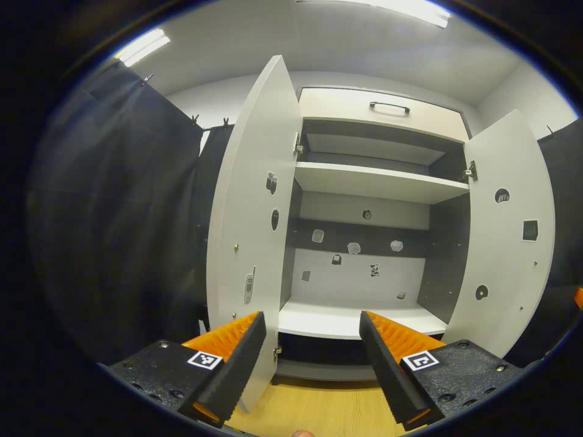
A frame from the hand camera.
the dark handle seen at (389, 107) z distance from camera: 14 cm
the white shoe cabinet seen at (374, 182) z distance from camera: 17 cm
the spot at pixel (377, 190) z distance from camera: 20 cm
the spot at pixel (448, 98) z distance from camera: 22 cm
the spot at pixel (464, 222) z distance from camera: 13 cm
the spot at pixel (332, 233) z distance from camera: 24 cm
